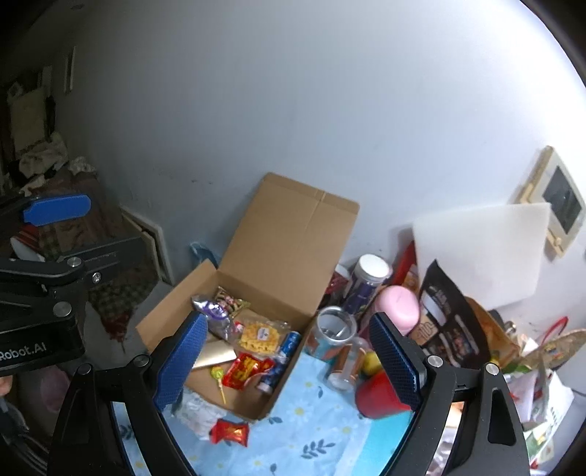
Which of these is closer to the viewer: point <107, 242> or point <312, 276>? point <107, 242>
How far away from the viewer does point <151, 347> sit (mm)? ~327 mm
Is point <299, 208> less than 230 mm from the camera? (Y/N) N
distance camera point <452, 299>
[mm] ~319 mm
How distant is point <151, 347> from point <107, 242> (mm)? ~349 mm
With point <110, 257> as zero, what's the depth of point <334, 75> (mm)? ~243 mm
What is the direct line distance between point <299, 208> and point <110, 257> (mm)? ~413 mm
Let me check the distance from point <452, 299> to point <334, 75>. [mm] ~462 mm
